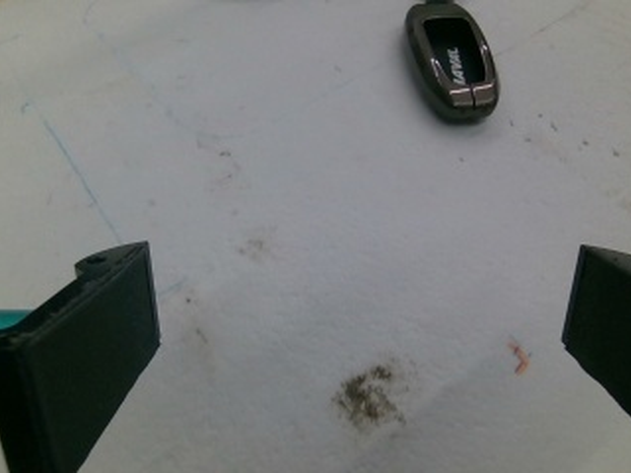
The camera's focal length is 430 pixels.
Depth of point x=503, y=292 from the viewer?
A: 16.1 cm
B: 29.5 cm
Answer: A
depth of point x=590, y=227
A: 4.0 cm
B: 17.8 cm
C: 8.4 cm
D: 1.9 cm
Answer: B
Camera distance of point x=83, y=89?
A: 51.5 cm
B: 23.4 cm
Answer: B
